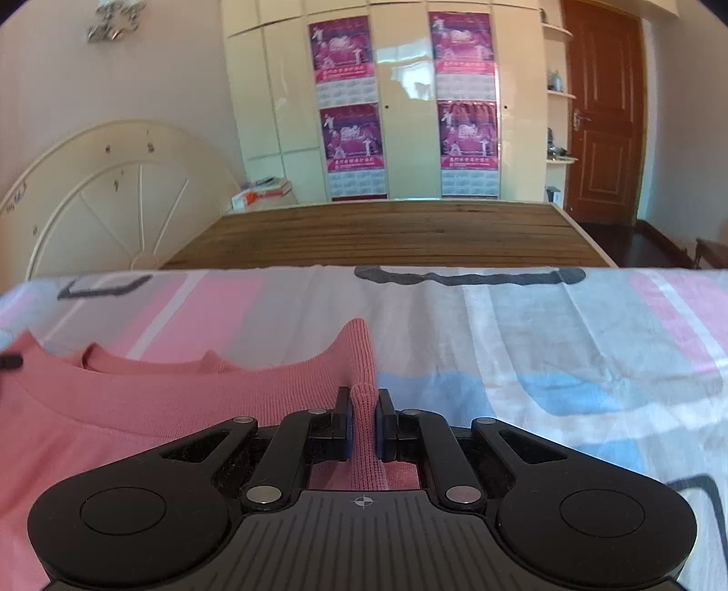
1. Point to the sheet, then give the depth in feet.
x=546, y=328, 0.8 feet
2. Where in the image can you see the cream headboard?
x=113, y=195
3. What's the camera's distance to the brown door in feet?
6.1 feet
